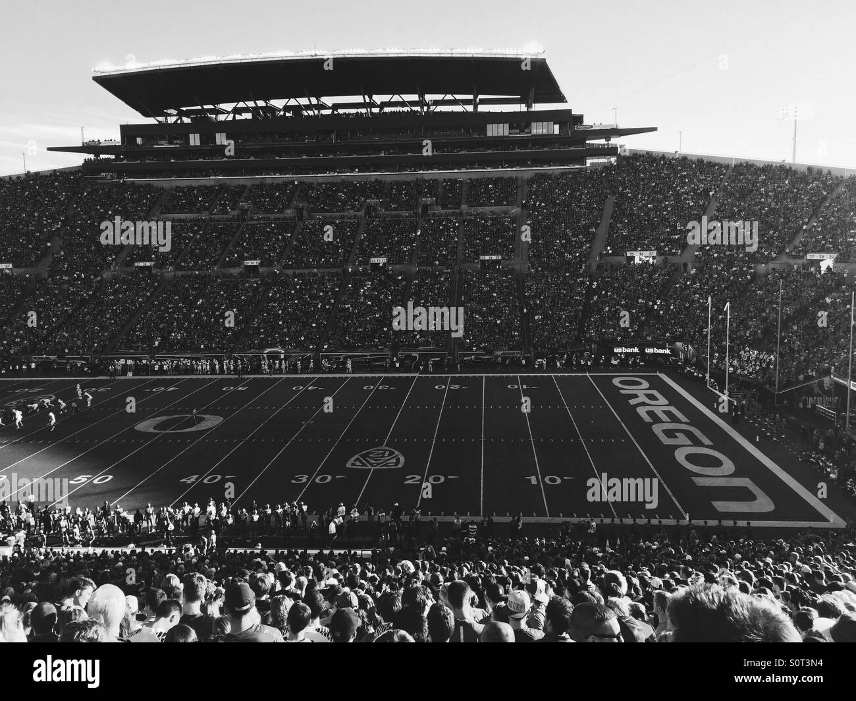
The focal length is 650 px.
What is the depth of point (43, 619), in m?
5.250
